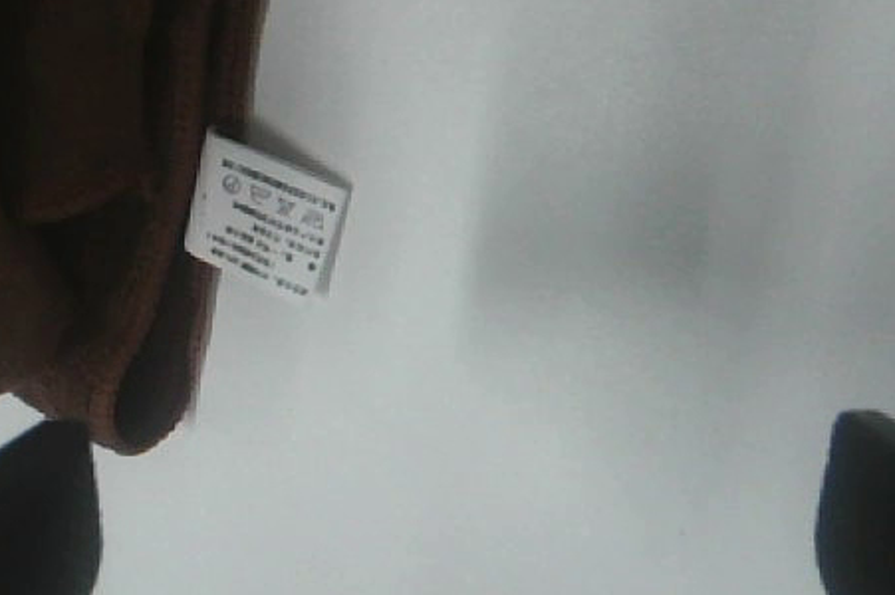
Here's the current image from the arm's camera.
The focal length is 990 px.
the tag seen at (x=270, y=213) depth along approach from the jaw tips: 7.7 centimetres
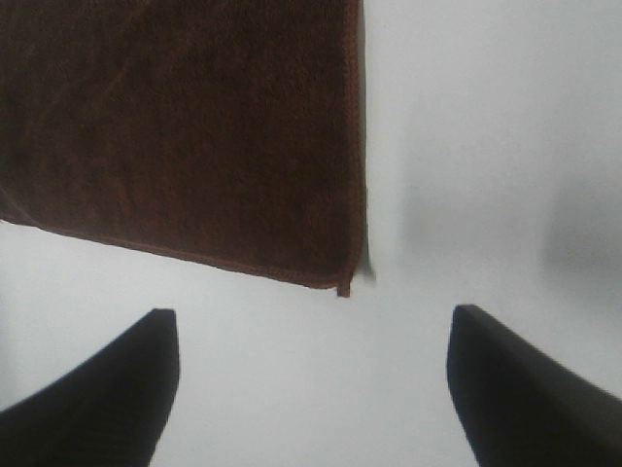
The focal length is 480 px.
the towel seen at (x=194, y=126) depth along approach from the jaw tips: 13.0 centimetres
